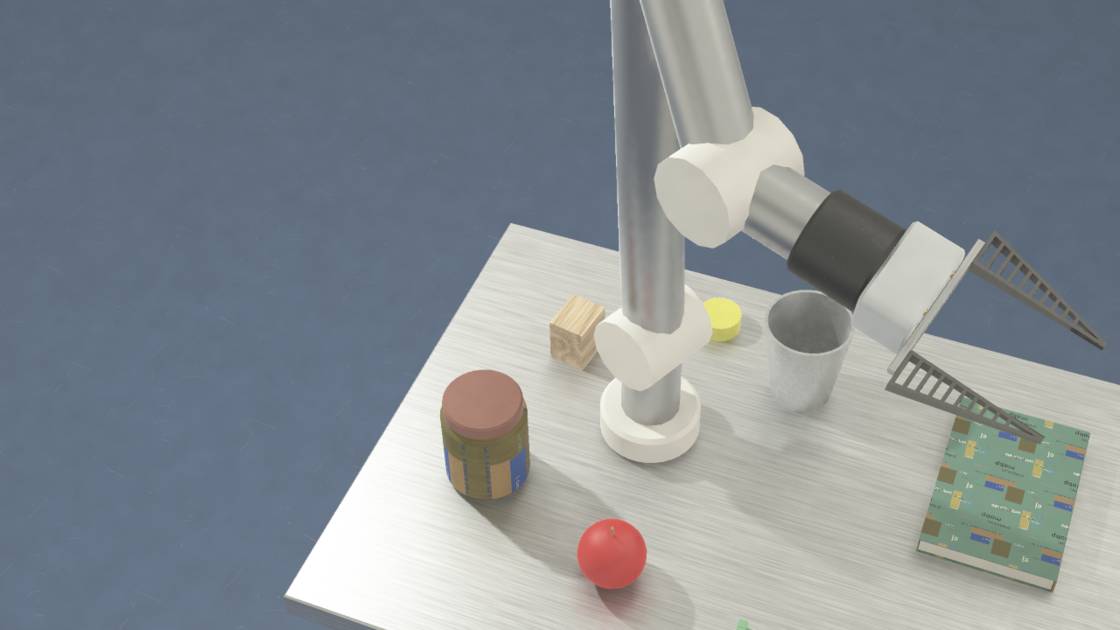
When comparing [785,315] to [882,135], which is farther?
[882,135]

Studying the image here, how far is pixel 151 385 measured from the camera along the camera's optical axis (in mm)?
2729

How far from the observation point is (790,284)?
9.401 ft

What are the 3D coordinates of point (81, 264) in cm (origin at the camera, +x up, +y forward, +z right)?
(9.3, 293.4, -88.5)

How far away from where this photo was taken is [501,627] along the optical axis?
1.382 m

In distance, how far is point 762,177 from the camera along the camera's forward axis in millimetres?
1103

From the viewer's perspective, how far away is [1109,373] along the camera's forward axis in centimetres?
270.8

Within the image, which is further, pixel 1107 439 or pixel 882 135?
pixel 882 135

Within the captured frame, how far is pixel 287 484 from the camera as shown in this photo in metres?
2.578

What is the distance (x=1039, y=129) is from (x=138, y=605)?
1930 mm

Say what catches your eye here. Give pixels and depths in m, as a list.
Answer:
- book [1005,498]: 1.444 m
- jar [485,434]: 1.404 m

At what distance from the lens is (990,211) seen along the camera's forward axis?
2988 millimetres

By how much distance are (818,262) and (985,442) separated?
0.485 m

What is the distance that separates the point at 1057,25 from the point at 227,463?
1976 millimetres

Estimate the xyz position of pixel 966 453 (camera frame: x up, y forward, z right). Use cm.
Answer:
(-12.9, 148.0, 37.9)

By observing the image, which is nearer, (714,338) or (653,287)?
(653,287)

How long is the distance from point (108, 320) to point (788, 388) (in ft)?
5.486

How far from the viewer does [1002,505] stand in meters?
1.439
